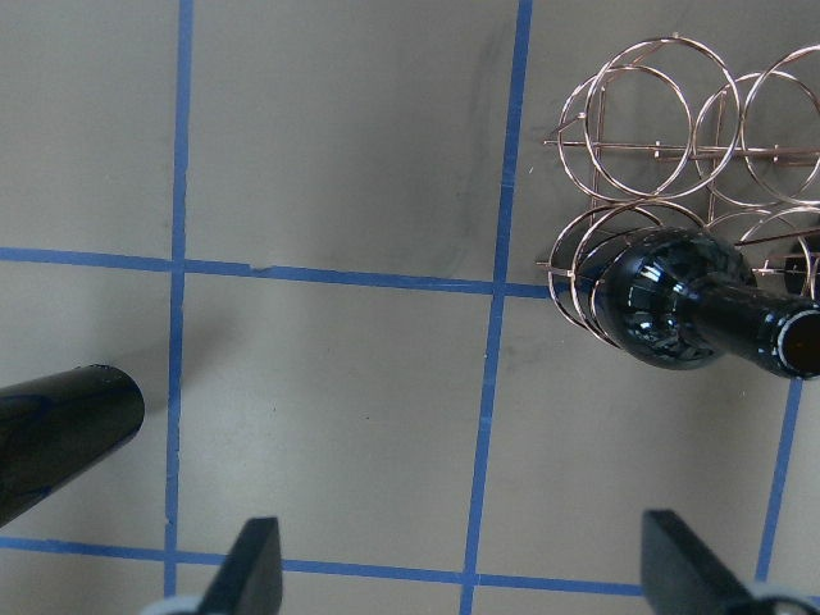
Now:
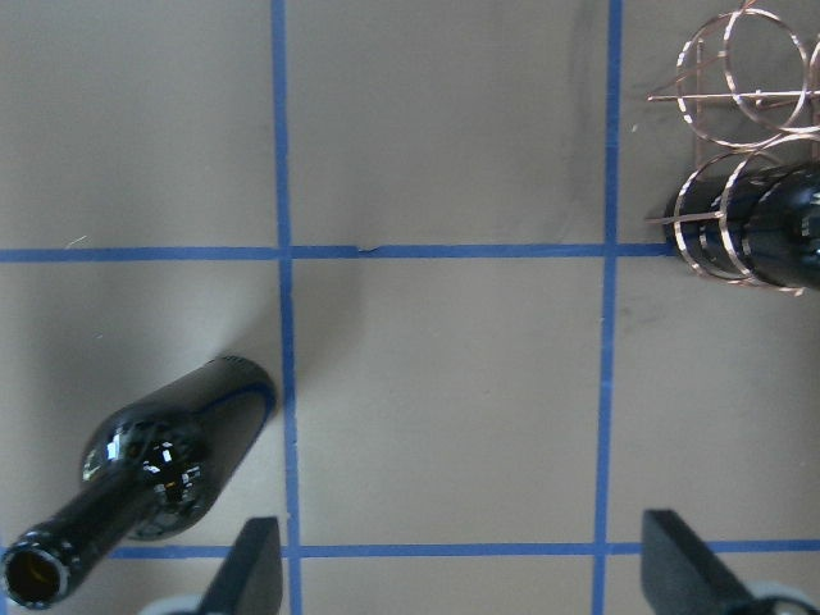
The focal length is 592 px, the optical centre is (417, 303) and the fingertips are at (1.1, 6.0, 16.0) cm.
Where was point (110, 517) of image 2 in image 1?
out of view
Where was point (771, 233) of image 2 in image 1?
[605, 299]
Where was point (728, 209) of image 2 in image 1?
[578, 268]
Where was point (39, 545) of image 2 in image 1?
out of view
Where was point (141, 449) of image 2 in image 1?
out of view
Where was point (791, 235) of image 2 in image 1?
[617, 303]
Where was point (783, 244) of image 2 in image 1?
[612, 310]
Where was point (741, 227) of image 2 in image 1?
[588, 287]
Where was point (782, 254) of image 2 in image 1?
[611, 321]
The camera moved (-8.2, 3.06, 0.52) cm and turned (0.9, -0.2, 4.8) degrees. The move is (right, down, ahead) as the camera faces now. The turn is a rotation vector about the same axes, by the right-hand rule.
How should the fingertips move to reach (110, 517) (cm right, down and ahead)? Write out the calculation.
In image 1: out of view, so can't triangulate
Depth by eye ≈ 24.4 cm
Right of the camera = (x - centre x) * depth / focal length = (110 - 417) * 24.4 / 592 = -12.7 cm
Down from the camera = (y - centre y) * depth / focal length = (517 - 303) * 24.4 / 592 = 8.8 cm
From the fingertips = (right, down, depth) - fingertips = (-12.7, 8.8, 24.4) - (1.1, 6.0, 16.0) = (-13.8, 2.8, 8.4) cm
Between the fingers? no
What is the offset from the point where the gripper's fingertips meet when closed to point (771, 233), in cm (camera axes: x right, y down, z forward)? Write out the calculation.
In image 1: (605, 299)
Lens distortion: small
With the camera's turn undone = (605, 299) rotated by (-0.9, 0.2, -4.8) degrees = (607, 292)
Disparity in x = 607 - 771 = -164 px
Pixels from centre = 607 - 417 = 190 px
Depth = (focal length * move right - pixels from centre * move ahead) / disparity = (592 * (-8.2) - 190 * 0.52) / (-164) = (-4854.4 - 98.8) / (-164) = -4953.2 / (-164) = 30.2 cm
Right of the camera = (x - centre x) * depth / focal length = (771 - 417) * 30.2 / 592 = 18.1 cm
Down from the camera = (y - centre y) * depth / focal length = (233 - 303) * 30.2 / 592 = -3.6 cm
From the fingertips = (right, down, depth) - fingertips = (18.1, -3.6, 30.2) - (1.1, 6.0, 16.0) = (17.0, -9.6, 14.2) cm
Between the fingers? no
